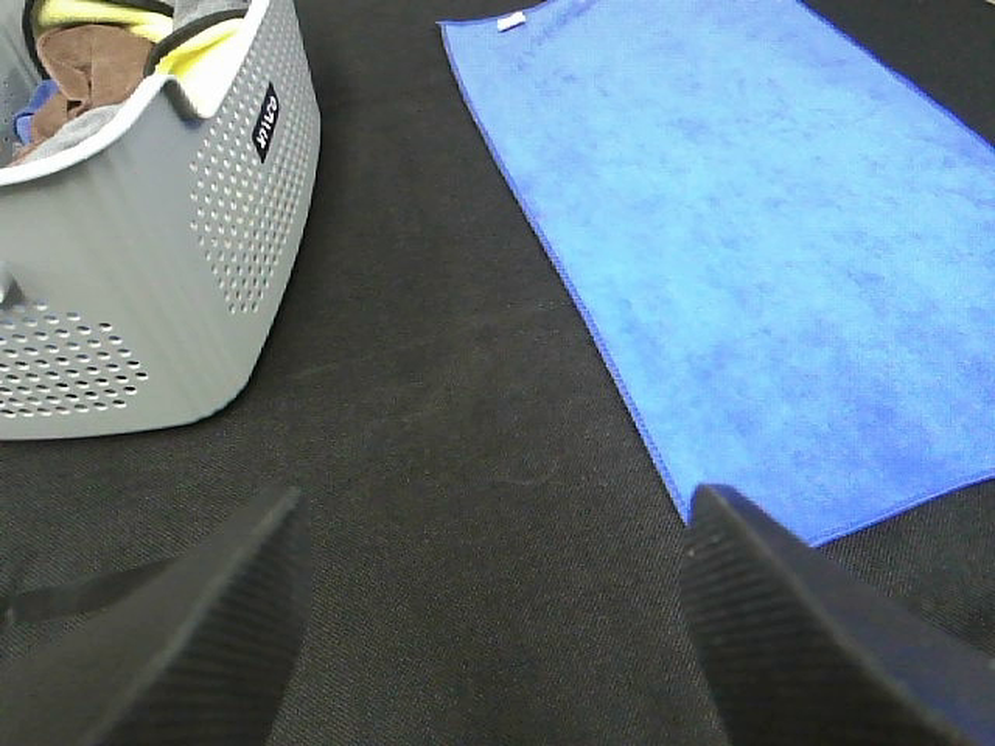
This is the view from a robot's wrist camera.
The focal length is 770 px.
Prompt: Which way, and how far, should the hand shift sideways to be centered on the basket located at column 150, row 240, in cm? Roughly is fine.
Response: 15 cm left

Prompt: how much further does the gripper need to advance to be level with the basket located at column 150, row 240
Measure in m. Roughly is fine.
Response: 0.24 m

